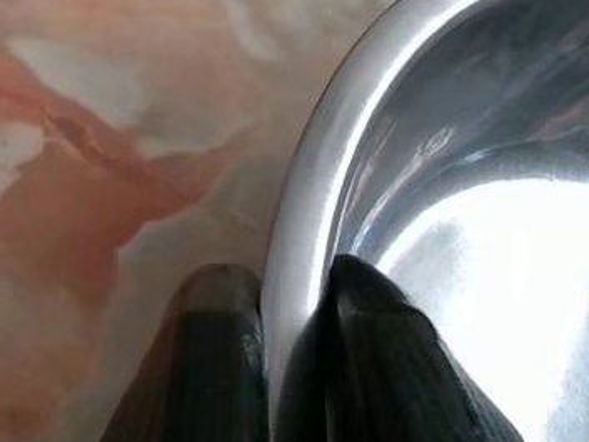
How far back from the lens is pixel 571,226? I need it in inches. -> Roughly 6.4 inches.
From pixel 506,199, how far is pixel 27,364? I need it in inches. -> Roughly 4.2 inches.
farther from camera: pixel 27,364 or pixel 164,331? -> Pixel 27,364.
